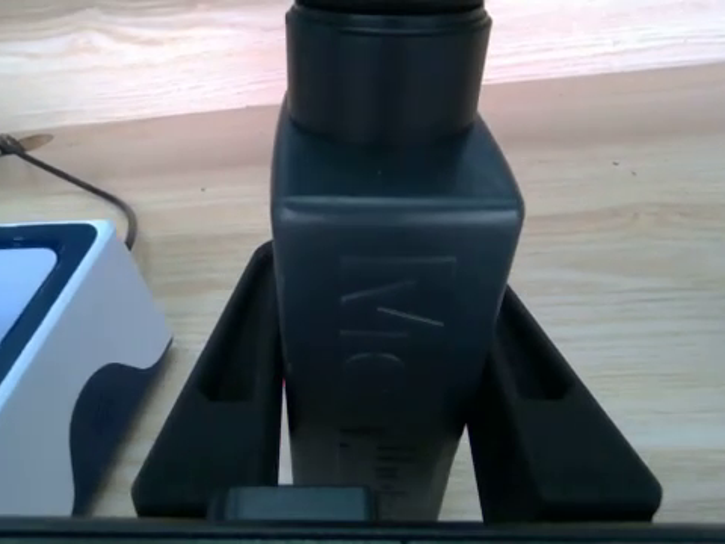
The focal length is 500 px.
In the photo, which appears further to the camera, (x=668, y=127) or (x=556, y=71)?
(x=556, y=71)

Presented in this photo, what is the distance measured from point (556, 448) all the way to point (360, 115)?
2.11 inches

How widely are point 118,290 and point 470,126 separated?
148mm

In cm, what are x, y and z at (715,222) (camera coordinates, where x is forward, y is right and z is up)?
(25.5, 17.2, 2.4)

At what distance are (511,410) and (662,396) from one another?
0.14m

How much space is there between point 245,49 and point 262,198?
0.578 feet

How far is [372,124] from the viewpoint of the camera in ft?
0.23

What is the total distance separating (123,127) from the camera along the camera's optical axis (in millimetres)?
454

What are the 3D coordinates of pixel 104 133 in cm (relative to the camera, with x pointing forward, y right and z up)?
(44.9, -23.9, 12.8)

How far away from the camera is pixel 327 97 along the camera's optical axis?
7.0cm

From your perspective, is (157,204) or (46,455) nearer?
(46,455)

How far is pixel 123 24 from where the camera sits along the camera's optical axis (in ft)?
1.35

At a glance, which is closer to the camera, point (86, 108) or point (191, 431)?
point (191, 431)

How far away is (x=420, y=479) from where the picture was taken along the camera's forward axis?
0.10 m

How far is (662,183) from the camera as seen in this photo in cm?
28.7

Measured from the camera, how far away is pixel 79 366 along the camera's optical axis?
15.5 cm

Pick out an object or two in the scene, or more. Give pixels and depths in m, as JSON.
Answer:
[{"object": "dark bottle", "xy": [390, 259], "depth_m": 0.066}]

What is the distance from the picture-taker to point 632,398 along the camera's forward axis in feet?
0.60
